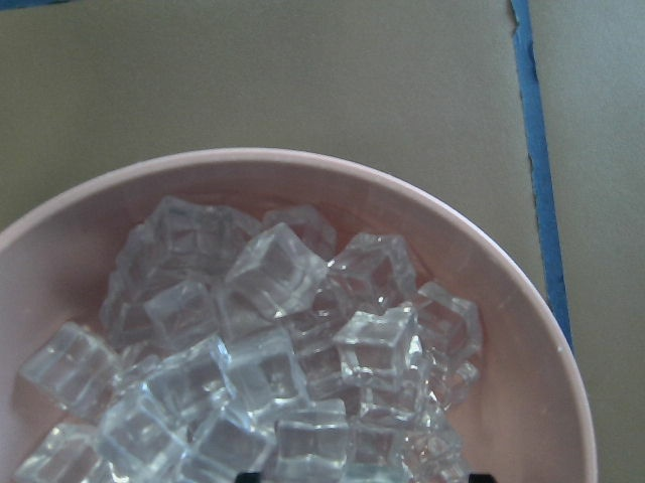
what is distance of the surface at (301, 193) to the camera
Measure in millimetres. Maybe 151 millimetres.
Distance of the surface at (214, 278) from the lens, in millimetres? It's roughly 161 millimetres from the lens.
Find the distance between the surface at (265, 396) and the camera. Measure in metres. About 0.160 metres.
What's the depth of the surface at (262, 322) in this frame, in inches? 6.4 inches from the camera.
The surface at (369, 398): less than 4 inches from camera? No
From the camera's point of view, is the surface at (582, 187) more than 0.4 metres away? No
